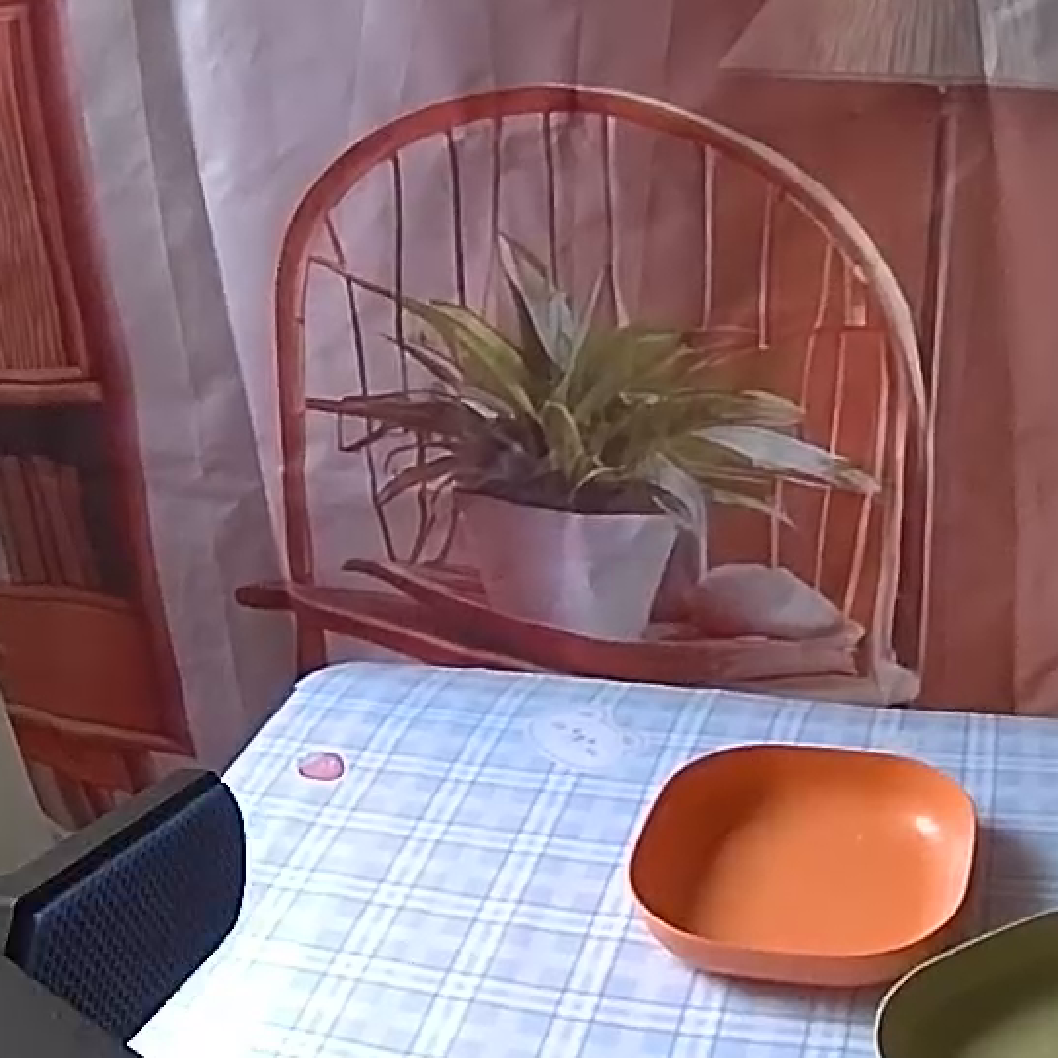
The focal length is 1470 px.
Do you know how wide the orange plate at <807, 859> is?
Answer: Approx. 0.15 metres.
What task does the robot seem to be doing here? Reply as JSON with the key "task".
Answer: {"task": "handling dishes on a table"}
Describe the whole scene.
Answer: A table with a light blue and white plaid cover holds an orange dish with rounded corners, and part of a green dish shows at the lower right. Behind it hangs a backdrop printed with a potted plant on a wooden chair. A dark textured gripper finger reaches in from the lower left.
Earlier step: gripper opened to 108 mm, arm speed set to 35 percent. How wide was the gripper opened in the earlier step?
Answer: 108 mm
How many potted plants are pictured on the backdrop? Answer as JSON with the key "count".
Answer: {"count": 1}
